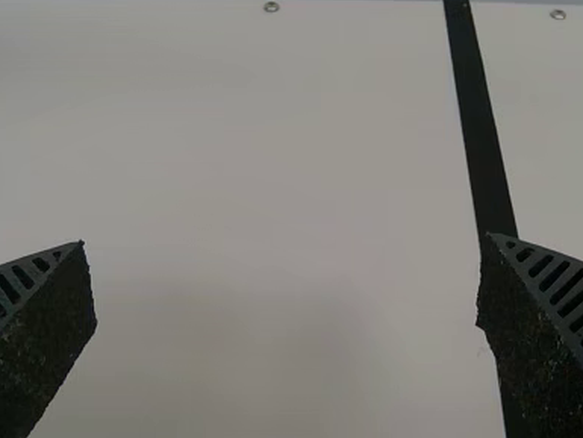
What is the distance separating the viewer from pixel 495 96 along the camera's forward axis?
0.455 m

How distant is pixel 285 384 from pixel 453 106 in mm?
256

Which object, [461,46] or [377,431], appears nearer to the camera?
[377,431]

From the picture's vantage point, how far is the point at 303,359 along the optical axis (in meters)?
0.309

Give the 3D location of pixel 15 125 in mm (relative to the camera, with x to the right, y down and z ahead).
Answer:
(-201, -68, 450)

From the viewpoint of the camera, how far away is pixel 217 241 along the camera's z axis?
367 millimetres

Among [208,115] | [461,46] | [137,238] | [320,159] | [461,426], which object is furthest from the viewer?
[461,46]

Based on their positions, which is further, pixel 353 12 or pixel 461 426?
pixel 353 12

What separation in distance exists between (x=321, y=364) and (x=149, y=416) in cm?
9.0

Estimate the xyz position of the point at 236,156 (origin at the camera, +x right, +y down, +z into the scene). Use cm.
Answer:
(-3.7, -4.2, 41.8)

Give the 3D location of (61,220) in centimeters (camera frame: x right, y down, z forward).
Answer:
(-14.5, 0.1, 38.4)

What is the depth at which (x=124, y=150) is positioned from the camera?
1.401 feet

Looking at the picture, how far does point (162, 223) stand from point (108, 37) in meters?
0.227

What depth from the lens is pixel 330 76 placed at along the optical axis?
18.75 inches

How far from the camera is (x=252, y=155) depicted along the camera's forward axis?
419mm

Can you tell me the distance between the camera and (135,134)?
0.438m

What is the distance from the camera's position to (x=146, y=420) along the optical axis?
291 millimetres

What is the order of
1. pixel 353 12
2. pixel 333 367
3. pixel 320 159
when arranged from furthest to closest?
pixel 353 12 > pixel 320 159 > pixel 333 367

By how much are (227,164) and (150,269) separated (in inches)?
3.83

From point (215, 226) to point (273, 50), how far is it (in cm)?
19.5

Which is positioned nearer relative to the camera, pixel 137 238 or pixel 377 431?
pixel 377 431

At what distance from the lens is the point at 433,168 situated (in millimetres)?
402

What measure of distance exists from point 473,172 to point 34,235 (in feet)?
0.941
